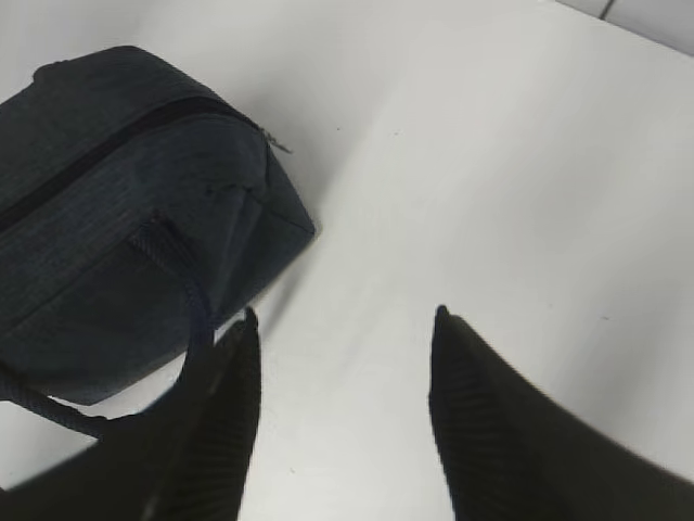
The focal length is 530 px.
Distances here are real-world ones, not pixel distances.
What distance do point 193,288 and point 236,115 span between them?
4.26 inches

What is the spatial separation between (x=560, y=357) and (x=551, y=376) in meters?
0.016

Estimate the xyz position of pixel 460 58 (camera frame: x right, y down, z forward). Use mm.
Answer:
(96, -158, 464)

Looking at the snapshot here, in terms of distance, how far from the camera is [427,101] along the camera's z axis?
46.1 cm

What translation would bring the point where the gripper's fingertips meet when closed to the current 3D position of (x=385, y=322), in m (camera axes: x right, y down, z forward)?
(0.030, 0.041, 0.308)

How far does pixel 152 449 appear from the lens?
7.0cm

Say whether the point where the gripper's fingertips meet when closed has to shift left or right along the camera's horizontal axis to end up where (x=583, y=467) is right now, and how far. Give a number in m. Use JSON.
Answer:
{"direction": "right", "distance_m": 0.030}

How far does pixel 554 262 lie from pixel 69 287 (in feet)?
1.113

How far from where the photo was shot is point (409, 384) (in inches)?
16.46

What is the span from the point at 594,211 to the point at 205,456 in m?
0.413

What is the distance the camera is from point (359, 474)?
41.0 cm

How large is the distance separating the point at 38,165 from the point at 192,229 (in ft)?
0.265

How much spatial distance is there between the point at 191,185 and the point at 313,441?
237 millimetres

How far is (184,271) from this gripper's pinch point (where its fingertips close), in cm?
20.4

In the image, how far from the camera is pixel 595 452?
71 mm

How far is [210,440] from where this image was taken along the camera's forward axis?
81mm

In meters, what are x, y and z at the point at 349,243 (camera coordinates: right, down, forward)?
(0.000, 0.003, 0.445)

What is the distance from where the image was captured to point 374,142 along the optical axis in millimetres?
460

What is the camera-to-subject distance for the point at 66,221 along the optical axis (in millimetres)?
267

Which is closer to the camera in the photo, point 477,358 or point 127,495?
point 127,495

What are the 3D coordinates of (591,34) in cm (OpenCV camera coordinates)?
(20.5, -17.4, 45.4)

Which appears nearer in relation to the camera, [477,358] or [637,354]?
[477,358]

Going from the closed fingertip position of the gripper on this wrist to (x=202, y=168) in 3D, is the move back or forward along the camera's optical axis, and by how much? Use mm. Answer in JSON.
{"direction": "forward", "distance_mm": 167}

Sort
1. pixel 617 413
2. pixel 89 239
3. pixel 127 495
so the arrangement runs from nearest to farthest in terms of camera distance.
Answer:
pixel 127 495, pixel 89 239, pixel 617 413

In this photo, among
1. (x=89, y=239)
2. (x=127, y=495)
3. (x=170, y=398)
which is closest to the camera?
(x=127, y=495)

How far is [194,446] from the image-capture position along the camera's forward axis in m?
0.072

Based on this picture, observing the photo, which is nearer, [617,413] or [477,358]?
[477,358]
